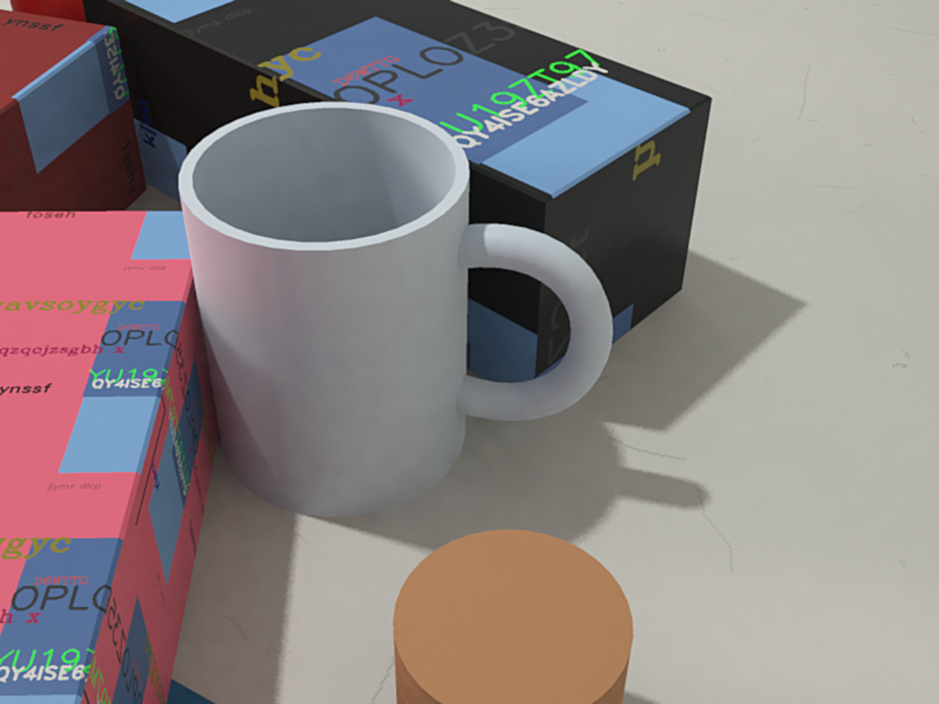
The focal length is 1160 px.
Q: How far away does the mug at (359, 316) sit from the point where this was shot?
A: 25.5 centimetres
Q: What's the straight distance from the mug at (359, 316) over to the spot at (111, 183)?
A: 17.3 centimetres
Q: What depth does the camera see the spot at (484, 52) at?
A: 34.7 centimetres
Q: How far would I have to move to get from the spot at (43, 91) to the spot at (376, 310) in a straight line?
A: 15.5 centimetres
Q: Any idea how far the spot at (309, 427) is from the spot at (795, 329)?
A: 16.2 centimetres
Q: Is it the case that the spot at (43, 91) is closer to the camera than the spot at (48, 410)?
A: no
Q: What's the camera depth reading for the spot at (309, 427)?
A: 27.5 centimetres
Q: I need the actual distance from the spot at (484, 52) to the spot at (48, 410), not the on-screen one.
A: 17.2 centimetres
